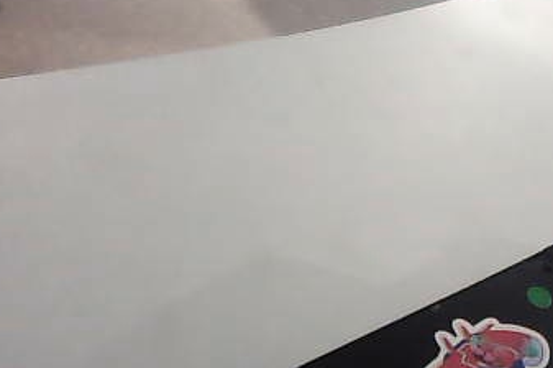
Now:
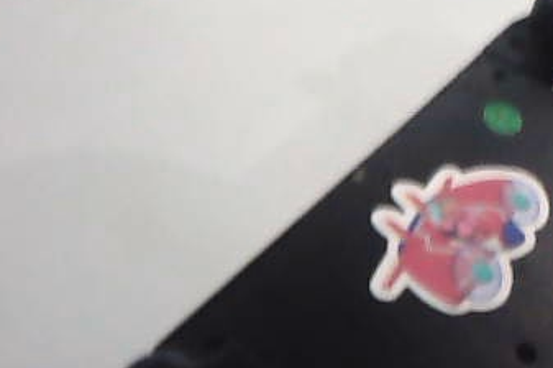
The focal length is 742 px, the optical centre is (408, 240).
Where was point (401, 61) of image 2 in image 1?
[517, 194]
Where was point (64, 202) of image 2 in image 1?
[314, 229]
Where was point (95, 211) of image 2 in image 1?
[328, 236]
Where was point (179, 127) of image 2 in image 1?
[379, 205]
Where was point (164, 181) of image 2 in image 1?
[365, 230]
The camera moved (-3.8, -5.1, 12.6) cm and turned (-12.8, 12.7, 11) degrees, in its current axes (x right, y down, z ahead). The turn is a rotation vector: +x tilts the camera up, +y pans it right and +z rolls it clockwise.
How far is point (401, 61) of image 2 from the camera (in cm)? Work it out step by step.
In image 1: (517, 194)
Lens distortion: small
With the camera's turn undone = (517, 194) rotated by (12.8, -12.7, -11) degrees = (325, 19)
Disparity in x = 325 − 401 = -76 px
Pixels from centre = 325 − 408 = -83 px
Depth = (focal length × move right − pixels from centre × move ahead) / disparity = (742 × (-3.8) − (-83) × 12.6) / (-76) = (-2819.6 − (-1045.8)) / (-76) = -1773.8 / (-76) = 23.3 cm
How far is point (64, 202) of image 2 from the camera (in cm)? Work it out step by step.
In image 1: (314, 229)
Lens distortion: small
With the camera's turn undone = (314, 229) rotated by (12.8, -12.7, -11) degrees = (117, 92)
Disparity in y = 92 − 202 = -110 px
Pixels from centre = 92 − 240 = -148 px
Depth = (focal length × move down − pixels from centre × move ahead) / disparity = (742 × (-5.1) − (-148) × 12.6) / (-110) = (-3784.2 − (-1864.8)) / (-110) = -1919.4 / (-110) = 17.4 cm
